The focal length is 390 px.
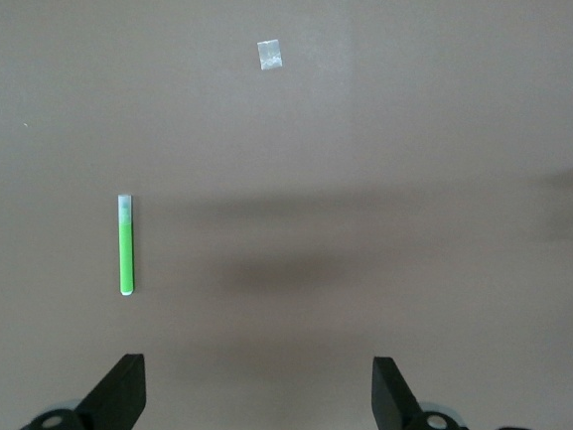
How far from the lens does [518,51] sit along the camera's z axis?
435 millimetres

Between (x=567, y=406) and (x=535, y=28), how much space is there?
507 mm

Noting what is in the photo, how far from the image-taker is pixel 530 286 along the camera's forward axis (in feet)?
1.672

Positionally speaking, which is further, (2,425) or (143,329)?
(2,425)

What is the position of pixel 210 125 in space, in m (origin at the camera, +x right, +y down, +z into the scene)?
(-0.092, -0.108, 0.465)

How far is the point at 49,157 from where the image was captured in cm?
47.8

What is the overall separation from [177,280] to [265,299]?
12.2 cm

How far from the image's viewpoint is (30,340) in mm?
544

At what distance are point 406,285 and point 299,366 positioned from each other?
0.190 meters

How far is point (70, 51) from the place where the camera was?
0.447 meters

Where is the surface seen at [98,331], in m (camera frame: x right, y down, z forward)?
(-0.267, 0.165, 0.540)

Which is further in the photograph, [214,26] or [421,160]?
[421,160]

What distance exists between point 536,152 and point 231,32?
1.275 feet

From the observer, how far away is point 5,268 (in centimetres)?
51.8

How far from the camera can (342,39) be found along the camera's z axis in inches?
17.17

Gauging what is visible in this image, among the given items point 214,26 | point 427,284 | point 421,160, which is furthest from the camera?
point 427,284

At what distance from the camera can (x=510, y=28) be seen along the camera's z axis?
430 millimetres

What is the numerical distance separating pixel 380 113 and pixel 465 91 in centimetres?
10.0

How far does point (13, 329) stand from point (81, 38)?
410 mm

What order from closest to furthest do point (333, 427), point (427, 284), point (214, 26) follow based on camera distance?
point (214, 26)
point (427, 284)
point (333, 427)

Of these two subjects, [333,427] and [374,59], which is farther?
[333,427]

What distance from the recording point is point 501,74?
0.442 m

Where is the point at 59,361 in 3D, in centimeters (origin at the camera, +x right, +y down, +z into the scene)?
(-33.2, 21.4, 55.2)
